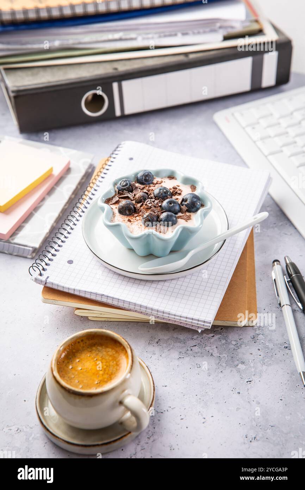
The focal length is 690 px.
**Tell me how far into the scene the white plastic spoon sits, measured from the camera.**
~625 mm.

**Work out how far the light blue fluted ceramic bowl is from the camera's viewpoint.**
~610 mm.

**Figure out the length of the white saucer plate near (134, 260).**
~128 mm.

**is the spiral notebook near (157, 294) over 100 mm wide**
Yes.

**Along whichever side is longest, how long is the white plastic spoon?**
~124 mm.

